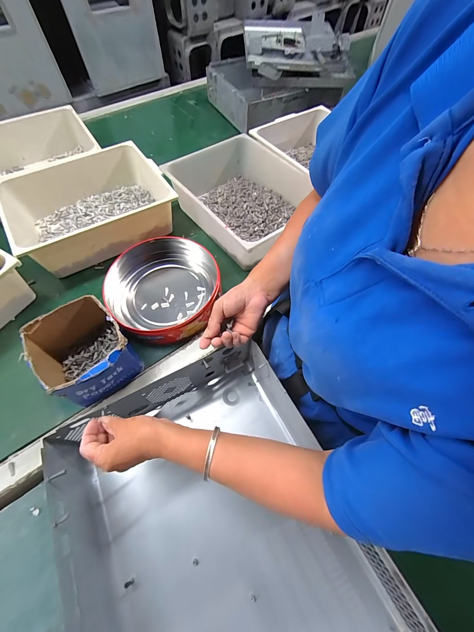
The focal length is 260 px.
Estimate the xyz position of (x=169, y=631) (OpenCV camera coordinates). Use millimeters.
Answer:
(-86, 403, 329)

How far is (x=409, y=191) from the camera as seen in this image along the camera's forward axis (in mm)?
158

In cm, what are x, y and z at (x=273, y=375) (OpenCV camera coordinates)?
(5.5, 9.0, 39.0)

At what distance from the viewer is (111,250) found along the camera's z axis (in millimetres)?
635

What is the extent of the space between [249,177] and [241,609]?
918 mm

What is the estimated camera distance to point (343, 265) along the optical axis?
0.726ft

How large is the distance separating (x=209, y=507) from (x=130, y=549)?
0.392 ft

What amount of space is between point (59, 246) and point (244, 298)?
436mm

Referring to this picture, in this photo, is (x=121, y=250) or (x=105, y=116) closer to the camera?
(x=121, y=250)

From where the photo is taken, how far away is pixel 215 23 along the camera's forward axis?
42.95 inches

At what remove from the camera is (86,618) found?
0.289 meters

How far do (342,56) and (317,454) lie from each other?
115.2 centimetres

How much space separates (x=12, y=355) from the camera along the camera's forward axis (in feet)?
1.739

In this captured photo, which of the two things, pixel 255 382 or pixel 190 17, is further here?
pixel 190 17

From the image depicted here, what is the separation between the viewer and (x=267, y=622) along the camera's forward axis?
0.336 m

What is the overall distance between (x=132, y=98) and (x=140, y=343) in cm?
107.8

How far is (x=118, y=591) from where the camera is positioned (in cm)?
34.2

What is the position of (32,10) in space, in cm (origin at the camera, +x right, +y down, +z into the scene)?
(-64.9, -97.2, 81.8)

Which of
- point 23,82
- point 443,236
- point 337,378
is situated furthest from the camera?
point 23,82

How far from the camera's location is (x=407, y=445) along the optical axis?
0.183m

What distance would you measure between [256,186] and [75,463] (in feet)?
2.539

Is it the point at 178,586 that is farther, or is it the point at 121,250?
the point at 121,250

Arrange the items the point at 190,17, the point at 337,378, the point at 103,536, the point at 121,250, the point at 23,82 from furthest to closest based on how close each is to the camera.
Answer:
the point at 190,17, the point at 23,82, the point at 121,250, the point at 103,536, the point at 337,378
